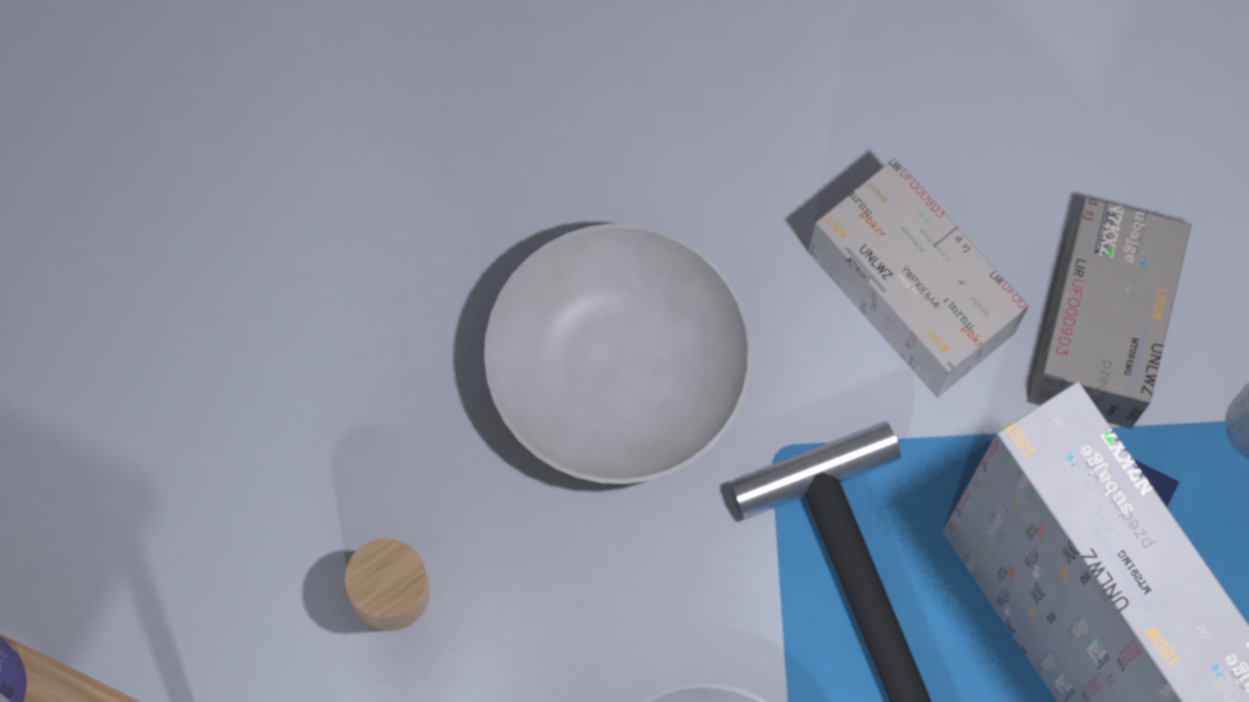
Let me know the depth of the cylinder seen at (387, 584). Answer in centimeters.
Approx. 202 cm
Straight-line distance, the box seen at (916, 277) to the bowl seen at (618, 353) in centimeters?
Approx. 21 cm
Along the viewing direction, how far away is the box seen at (916, 277) in centimeters?
Approx. 205 cm
depth from camera for the bowl seen at (618, 353)
Answer in centimeters.
Approx. 211 cm
does point (845, 261) sit further than 100 cm away from the lens
Return a boolean.
True
